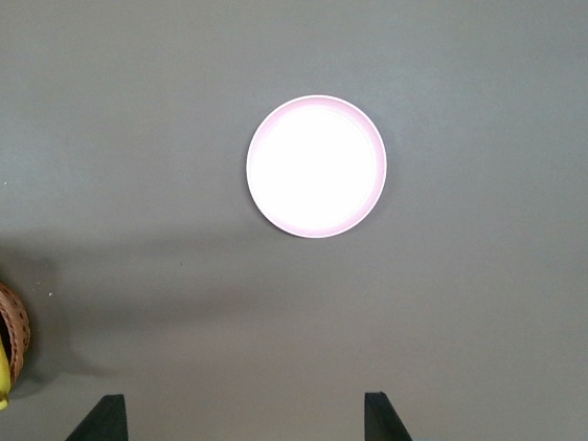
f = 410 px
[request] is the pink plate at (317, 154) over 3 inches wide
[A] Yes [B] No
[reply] [A]
